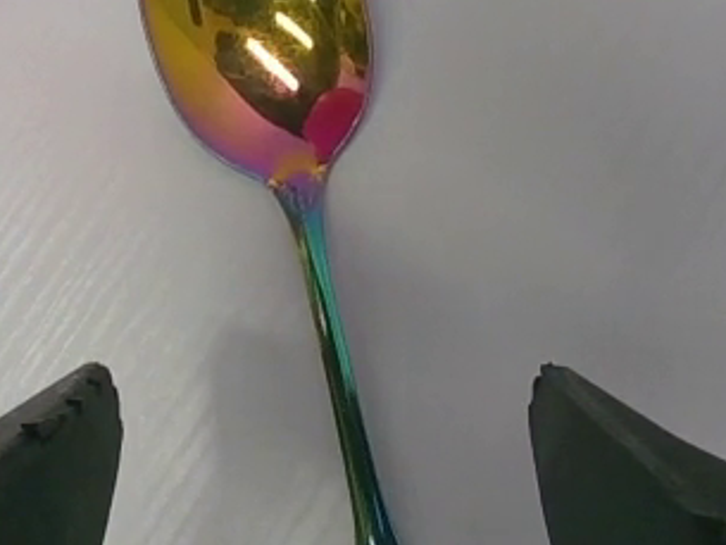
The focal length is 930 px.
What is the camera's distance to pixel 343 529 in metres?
0.181

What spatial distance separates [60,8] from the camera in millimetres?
195

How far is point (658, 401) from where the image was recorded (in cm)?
17.6

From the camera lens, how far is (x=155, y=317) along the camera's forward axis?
188mm

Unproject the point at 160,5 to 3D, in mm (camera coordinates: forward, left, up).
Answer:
(170, 37, 49)

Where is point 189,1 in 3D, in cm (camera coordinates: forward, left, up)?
(16.7, 3.1, 4.9)

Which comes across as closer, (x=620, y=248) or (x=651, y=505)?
(x=651, y=505)

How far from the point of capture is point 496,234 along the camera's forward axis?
7.15 inches

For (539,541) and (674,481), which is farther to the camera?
(539,541)

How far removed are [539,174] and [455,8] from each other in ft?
0.123

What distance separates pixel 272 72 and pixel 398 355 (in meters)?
0.059

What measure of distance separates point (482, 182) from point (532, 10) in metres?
0.035

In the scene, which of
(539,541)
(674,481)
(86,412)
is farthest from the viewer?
(539,541)

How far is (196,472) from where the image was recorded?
0.185 meters

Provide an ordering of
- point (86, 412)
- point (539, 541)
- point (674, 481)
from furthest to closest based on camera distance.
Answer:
1. point (539, 541)
2. point (86, 412)
3. point (674, 481)

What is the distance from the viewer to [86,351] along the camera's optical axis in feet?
0.621

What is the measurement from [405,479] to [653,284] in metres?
0.060

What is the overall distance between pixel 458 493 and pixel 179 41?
100 millimetres

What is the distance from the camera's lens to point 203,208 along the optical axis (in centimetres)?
18.8

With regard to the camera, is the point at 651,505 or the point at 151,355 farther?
the point at 151,355

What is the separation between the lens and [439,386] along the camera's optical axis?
7.12 inches

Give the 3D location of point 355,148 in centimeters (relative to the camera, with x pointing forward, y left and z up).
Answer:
(18.6, 0.2, 2.5)

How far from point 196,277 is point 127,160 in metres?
0.029
